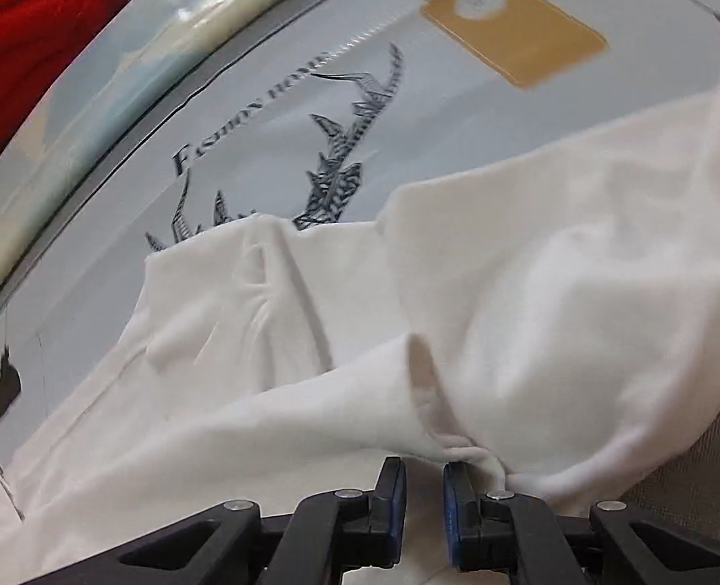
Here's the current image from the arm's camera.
For this image, is the surface at [339, 523] less than 3.5 cm away from the camera?

No.

how far away is the surface at [303, 477] from the camera in this shot
Measure in centimeters.

15.5 cm.

Please tell me the depth of the surface at [558, 327] as seen from the camera. Measure in centimeters.

12.8 cm.

